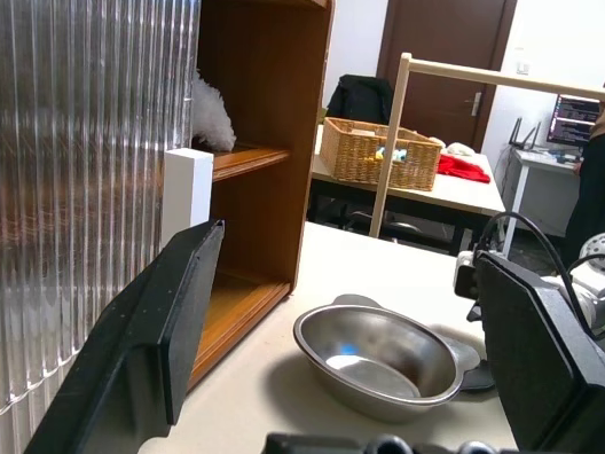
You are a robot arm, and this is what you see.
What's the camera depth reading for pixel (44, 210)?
It's roughly 17.6cm from the lens.
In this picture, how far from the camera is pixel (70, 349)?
Pixel (70, 349) sits about 20.6cm away.
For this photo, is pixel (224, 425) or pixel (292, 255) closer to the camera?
Pixel (224, 425).
